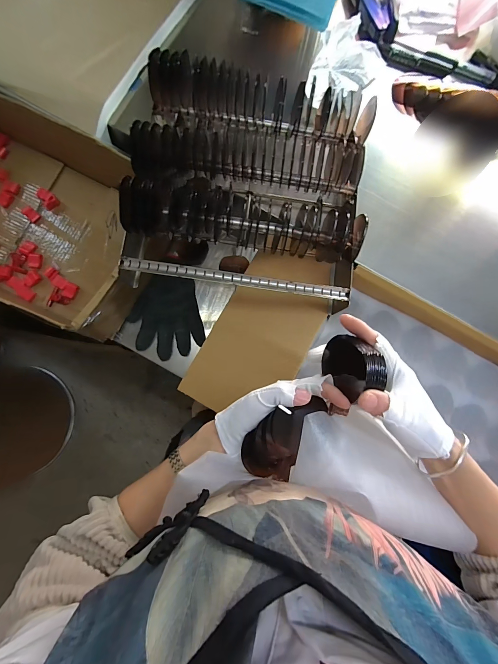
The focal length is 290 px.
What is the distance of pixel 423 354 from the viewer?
50.0 cm

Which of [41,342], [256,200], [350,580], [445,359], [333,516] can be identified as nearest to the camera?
[350,580]

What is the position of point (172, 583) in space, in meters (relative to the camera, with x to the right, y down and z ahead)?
(-0.044, 0.143, 0.165)

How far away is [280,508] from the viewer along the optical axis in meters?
0.207

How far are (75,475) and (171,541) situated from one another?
4.244 feet

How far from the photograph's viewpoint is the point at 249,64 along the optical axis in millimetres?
595

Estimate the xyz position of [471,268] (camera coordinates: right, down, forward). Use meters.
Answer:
(0.696, -0.199, 0.912)

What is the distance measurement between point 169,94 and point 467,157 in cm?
64.1

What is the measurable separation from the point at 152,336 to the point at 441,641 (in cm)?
52.5

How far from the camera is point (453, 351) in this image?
1.662 feet

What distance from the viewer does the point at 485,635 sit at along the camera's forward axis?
0.544ft

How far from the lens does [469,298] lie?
0.961 meters

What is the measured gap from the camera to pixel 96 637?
15.8 centimetres

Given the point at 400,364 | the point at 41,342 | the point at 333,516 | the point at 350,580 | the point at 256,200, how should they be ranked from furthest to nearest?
the point at 41,342, the point at 256,200, the point at 400,364, the point at 333,516, the point at 350,580

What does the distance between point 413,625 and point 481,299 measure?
3.454 feet

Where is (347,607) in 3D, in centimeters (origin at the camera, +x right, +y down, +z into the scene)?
(4.8, 13.3, 14.0)

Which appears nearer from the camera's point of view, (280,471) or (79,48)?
(280,471)

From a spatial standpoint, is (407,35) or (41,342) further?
(41,342)

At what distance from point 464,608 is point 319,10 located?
70.4 centimetres

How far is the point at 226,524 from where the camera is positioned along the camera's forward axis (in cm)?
19.7

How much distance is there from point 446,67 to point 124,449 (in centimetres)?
150.1

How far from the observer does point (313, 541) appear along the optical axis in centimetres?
17.9

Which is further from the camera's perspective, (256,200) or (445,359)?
(445,359)
